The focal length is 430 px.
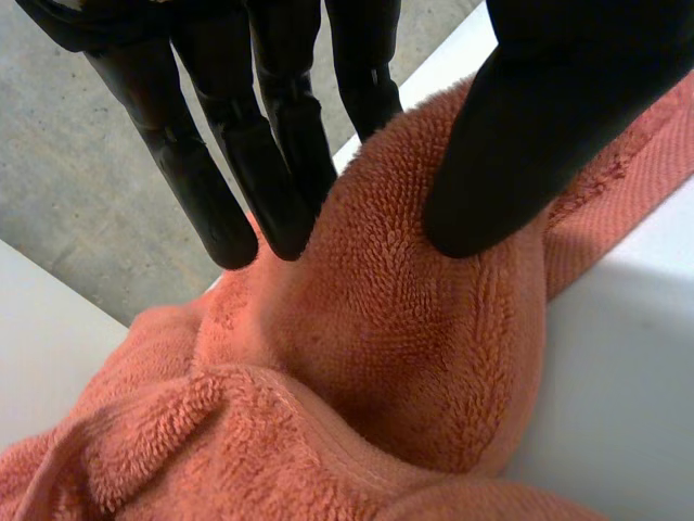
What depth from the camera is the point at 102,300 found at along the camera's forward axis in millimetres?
471

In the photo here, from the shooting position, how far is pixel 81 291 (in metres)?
0.46

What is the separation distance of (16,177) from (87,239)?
8.6cm

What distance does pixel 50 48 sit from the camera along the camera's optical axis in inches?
16.19

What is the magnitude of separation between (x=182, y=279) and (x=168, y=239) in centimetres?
4.9

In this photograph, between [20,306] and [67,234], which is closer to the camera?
[20,306]

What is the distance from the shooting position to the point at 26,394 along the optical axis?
0.28 metres

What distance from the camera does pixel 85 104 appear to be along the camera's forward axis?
42.9 centimetres

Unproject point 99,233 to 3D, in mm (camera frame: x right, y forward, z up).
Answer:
(-269, 458, 33)

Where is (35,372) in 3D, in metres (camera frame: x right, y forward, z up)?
(-0.227, 0.306, -0.079)

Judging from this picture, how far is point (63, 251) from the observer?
0.45m

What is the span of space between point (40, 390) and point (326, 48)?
0.43m

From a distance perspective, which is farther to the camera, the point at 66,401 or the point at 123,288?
the point at 123,288

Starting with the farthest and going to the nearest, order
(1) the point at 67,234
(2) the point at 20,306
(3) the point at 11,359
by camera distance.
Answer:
1. (1) the point at 67,234
2. (2) the point at 20,306
3. (3) the point at 11,359

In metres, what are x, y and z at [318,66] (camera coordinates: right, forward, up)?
(-0.035, 0.490, 0.228)

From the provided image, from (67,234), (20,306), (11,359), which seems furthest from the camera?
(67,234)

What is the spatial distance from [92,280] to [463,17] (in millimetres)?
541

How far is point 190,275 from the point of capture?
496 mm

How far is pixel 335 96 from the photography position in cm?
50.2

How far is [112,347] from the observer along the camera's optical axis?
16.17 inches

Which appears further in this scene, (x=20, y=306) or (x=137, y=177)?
(x=137, y=177)

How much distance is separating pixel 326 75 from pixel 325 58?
0.062ft

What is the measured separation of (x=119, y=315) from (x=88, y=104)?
226mm
